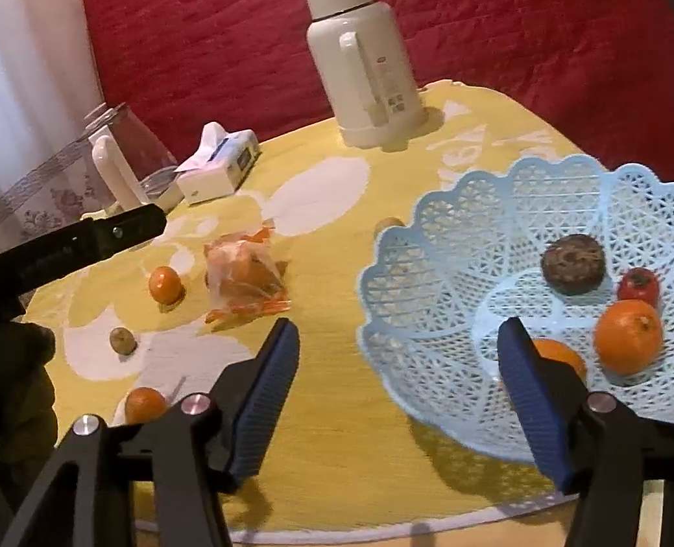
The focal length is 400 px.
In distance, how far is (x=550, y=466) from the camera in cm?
6.7

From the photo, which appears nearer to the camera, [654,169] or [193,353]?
[193,353]

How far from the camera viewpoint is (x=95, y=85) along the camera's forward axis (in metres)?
1.01

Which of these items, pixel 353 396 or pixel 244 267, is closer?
pixel 353 396

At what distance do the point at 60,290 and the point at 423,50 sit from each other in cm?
94.3

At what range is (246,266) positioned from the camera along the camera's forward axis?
326 mm

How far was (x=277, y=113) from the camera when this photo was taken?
3.281 feet

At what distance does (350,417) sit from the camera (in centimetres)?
22.6

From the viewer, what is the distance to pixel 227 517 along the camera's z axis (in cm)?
19.4

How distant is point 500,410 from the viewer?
18.0 centimetres

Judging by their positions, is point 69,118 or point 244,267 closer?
point 244,267

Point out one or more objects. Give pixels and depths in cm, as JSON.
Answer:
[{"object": "red fruit", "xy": [637, 286], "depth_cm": 17.3}, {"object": "light blue lattice basket", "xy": [529, 203], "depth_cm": 25.6}, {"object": "brown fruit", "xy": [573, 264], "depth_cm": 21.0}]

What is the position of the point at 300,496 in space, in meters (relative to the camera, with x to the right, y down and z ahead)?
(-0.024, 0.122, 0.194)

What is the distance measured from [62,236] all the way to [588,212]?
30.8 cm

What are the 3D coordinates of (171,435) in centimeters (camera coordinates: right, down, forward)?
(-3.5, 3.4, 7.3)

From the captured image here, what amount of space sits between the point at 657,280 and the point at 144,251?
0.56 m

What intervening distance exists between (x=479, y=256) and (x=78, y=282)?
0.56m

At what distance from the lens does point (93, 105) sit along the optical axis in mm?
1003
